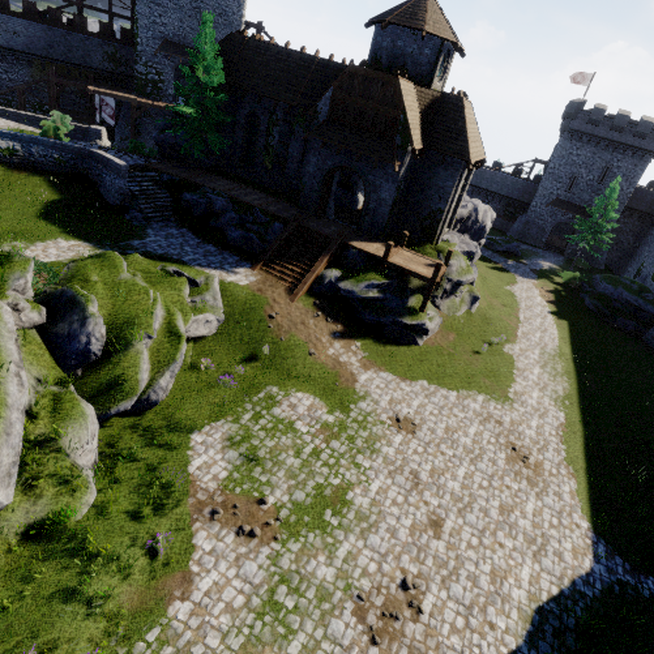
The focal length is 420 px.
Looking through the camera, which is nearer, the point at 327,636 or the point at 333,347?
the point at 327,636

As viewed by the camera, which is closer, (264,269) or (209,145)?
(264,269)

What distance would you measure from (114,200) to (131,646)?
23.0 meters

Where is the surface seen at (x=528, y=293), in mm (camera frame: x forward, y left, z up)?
(36797, -18290, 3121)

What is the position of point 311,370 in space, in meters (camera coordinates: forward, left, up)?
(19.97, 0.70, -1.99)

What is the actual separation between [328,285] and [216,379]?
8.10 metres

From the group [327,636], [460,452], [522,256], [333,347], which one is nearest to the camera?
[327,636]

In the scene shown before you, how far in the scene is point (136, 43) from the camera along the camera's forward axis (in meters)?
40.4

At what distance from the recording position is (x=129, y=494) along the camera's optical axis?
13.1 m

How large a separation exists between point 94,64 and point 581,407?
52086 millimetres

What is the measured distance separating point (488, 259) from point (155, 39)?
131 ft

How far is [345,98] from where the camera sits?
23606mm

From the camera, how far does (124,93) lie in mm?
41485

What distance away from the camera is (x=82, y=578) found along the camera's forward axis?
10.8 m

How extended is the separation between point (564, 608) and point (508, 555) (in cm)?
203

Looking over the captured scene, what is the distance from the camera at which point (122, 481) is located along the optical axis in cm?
1345

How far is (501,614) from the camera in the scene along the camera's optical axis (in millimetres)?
12570

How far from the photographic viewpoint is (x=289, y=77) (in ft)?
92.2

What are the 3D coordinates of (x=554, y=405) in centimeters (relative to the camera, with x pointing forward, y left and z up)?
(2234, -1241, -424)

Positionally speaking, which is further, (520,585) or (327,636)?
(520,585)

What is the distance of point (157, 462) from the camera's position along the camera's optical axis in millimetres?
14313

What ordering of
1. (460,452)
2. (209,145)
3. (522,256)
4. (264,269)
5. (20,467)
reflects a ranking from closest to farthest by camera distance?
(20,467), (460,452), (264,269), (209,145), (522,256)

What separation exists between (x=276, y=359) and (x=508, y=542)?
1172 cm
